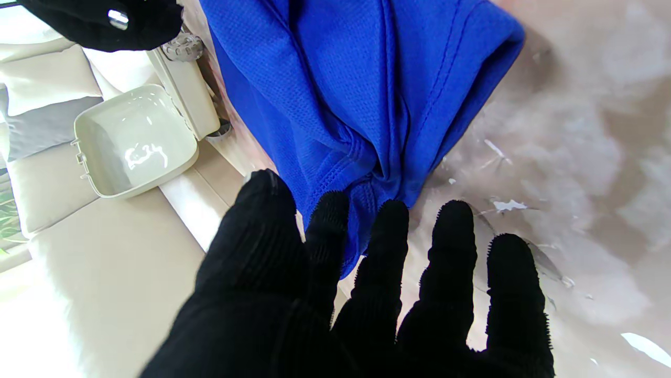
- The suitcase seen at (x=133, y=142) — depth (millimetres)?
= 594
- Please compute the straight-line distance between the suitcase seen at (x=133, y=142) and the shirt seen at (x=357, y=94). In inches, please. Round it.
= 25
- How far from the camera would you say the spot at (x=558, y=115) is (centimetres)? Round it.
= 9
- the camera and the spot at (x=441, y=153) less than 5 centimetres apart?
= nope
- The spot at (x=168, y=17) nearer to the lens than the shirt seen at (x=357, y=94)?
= nope
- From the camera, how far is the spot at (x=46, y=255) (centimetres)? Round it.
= 46
